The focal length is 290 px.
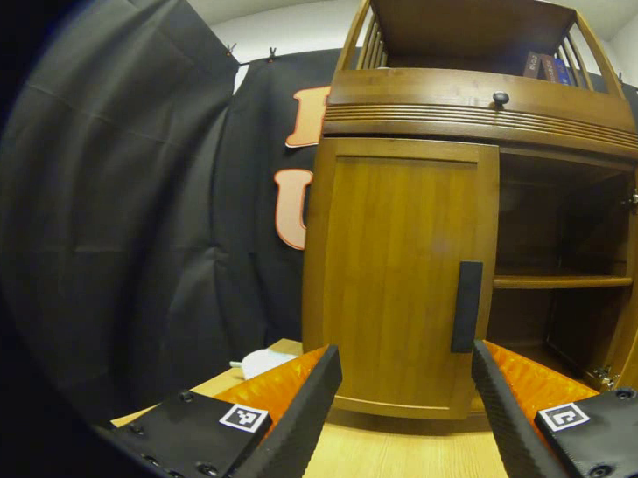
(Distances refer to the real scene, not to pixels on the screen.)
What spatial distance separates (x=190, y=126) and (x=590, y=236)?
4.151ft

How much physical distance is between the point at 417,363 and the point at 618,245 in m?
0.443

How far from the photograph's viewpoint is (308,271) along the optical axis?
431 millimetres

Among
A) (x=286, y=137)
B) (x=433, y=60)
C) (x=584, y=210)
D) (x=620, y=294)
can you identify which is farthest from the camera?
(x=286, y=137)

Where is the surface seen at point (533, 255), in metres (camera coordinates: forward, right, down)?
(0.593, 0.570, 0.062)

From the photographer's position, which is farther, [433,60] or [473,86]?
[433,60]

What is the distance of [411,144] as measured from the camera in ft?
1.233

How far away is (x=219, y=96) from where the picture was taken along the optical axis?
3.283ft

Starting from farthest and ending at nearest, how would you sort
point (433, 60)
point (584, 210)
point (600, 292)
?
point (433, 60), point (584, 210), point (600, 292)

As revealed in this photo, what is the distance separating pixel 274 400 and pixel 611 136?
22.48 inches

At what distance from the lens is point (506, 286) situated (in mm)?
326

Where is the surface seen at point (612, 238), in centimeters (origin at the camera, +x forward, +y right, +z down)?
(30.8, 53.7, 1.0)

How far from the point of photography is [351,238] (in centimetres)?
41.2

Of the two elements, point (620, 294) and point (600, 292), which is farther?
point (600, 292)

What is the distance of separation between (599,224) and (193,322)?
1252 millimetres

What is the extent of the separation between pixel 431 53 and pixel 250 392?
1.052m

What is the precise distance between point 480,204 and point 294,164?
782 millimetres

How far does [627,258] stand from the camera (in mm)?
248

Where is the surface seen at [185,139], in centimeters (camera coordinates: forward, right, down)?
(87.0, -50.9, -37.6)

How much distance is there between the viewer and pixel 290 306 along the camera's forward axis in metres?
1.073

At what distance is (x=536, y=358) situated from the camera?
49.7 cm

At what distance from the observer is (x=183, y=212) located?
917 millimetres

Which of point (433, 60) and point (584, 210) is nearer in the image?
point (584, 210)
